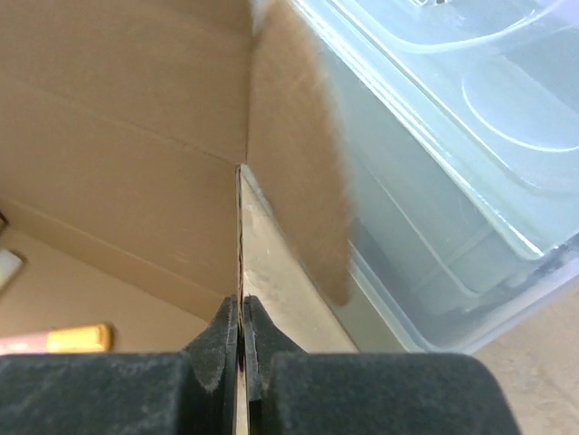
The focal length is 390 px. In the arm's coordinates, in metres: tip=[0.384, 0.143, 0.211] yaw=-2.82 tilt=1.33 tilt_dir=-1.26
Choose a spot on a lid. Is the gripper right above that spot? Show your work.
Lid: pixel (494, 72)
Where the gripper would land: (232, 375)
Offset right in the picture ≈ 0.124 m
Offset up in the picture ≈ 0.109 m
Picture right, in the arm's axes = (cos(yaw), sin(yaw)) = (cos(-2.82), sin(-2.82)) = (-0.949, -0.316)
Picture up, in the arm's axes = (-sin(yaw), cos(yaw)) = (0.316, -0.949)
Move = offset right × picture right + offset up × picture up = 0.124 × (-0.949, -0.316) + 0.109 × (0.316, -0.949) = (-0.083, -0.143) m
New position = tip + move = (0.384, 0.143) + (-0.083, -0.143) = (0.301, 0.000) m
Length of the move = √((-0.083)² + (-0.143)²) = 0.165 m
Lined up (within 0.02 m)? 0.165 ≥ 0.02, so no
